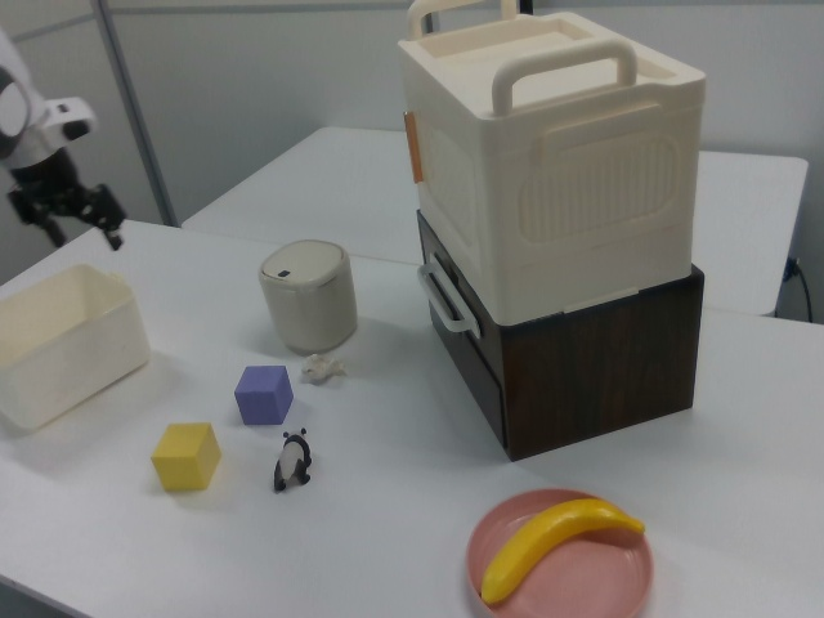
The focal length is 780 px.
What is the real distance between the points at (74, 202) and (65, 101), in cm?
13.0
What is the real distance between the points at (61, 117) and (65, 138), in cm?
2.5
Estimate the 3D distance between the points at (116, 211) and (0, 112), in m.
0.24
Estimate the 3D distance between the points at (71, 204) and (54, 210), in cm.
3.5
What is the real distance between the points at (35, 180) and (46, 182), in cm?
1.3
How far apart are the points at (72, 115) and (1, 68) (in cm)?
11.0
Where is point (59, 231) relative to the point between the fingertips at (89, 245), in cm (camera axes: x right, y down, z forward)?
-4.3, -2.0, 0.2
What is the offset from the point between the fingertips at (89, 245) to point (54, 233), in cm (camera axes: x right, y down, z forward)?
-4.6, -1.6, -0.8
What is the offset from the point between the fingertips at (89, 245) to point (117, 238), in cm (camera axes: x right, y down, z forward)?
5.1, -0.7, -2.9
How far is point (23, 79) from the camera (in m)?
0.91
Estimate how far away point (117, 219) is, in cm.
105.9
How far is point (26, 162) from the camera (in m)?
0.96
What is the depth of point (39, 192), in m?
0.99
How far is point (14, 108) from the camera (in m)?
0.86
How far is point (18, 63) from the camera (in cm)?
90.5
